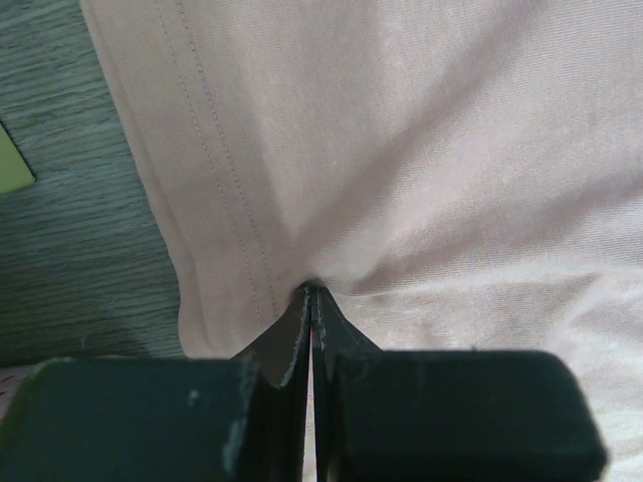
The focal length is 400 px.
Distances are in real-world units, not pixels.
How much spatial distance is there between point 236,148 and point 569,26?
0.350 feet

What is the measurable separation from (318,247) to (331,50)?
0.064 m

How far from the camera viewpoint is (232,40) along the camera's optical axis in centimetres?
11.9

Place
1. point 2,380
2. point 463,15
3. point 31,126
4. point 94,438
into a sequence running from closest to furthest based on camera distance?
1. point 94,438
2. point 463,15
3. point 31,126
4. point 2,380

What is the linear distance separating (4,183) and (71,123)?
0.029 meters

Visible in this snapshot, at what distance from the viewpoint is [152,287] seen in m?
0.156

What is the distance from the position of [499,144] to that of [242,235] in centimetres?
9.3

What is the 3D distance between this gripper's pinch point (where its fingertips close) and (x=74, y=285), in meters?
0.097

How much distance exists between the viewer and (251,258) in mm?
147

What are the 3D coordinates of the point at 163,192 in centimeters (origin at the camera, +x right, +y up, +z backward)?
(-5.7, 1.8, -14.0)

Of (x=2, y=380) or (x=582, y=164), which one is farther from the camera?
(x=2, y=380)

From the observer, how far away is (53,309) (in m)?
0.163

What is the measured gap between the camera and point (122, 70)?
0.411 feet

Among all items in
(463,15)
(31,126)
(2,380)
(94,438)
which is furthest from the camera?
(2,380)

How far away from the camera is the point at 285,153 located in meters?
0.132

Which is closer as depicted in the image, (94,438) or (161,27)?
(94,438)

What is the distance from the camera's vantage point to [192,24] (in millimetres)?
118

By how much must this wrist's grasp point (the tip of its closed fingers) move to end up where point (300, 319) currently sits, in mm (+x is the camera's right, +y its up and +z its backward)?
(-2, -2, 44)

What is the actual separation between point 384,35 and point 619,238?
10.4cm

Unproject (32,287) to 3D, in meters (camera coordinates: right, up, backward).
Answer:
(-0.118, -0.018, -0.159)

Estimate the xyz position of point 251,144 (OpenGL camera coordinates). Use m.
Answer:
(-0.024, 0.033, -0.132)

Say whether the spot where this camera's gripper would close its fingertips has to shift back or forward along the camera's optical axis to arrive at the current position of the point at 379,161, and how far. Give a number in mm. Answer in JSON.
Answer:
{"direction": "back", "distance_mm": 18}

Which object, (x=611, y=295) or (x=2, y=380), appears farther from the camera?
(x=2, y=380)

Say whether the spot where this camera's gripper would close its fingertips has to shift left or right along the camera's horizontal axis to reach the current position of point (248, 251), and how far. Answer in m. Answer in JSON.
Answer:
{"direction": "left", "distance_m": 0.024}

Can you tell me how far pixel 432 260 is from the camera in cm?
14.0

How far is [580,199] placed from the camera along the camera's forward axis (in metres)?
0.132
